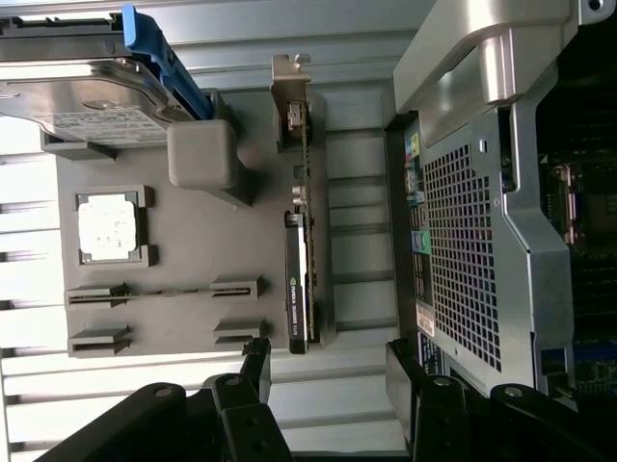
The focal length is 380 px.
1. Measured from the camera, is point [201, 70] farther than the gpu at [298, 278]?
Yes.
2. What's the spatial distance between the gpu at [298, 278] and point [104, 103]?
14.4 cm.
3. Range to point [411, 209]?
29.4 cm.
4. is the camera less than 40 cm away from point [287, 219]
Yes.
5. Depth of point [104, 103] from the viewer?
19.7 cm.
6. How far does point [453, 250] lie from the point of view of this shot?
21.9 cm.
